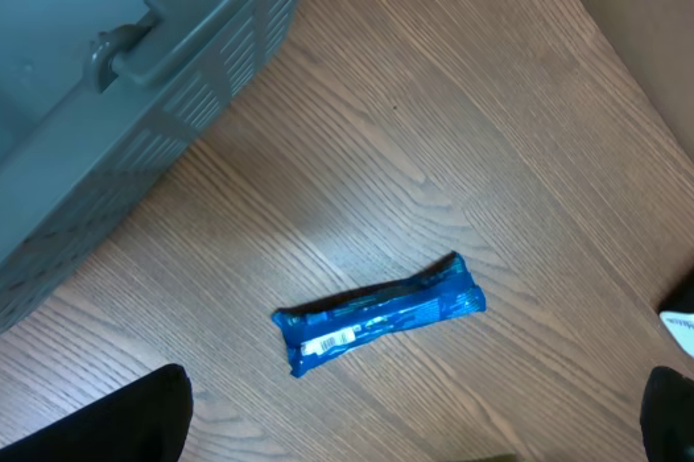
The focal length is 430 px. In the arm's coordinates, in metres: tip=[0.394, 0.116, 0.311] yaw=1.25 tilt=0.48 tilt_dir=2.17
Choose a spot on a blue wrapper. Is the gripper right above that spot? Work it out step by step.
Blue wrapper: pixel (399, 305)
Spot straight below the gripper: (308, 246)
Offset right in the picture ≈ 0.078 m
Offset up in the picture ≈ -0.052 m
Picture right, in the arm's axes = (cos(yaw), sin(yaw)) = (cos(1.25), sin(1.25)) = (0.315, 0.949)
Picture up, in the arm's axes = (-sin(yaw), cos(yaw)) = (-0.949, 0.315)
Move = offset right · picture right + offset up · picture up = 0.078 · (0.315, 0.949) + (-0.052) · (-0.949, 0.315) = (0.074, 0.058) m
Target = tip + move = (0.394, 0.116) + (0.074, 0.058) = (0.468, 0.174) m
Length of the move = √(0.074² + 0.058²) = 0.094 m
Lined up (within 0.02 m)? 0.094 ≥ 0.02, so no
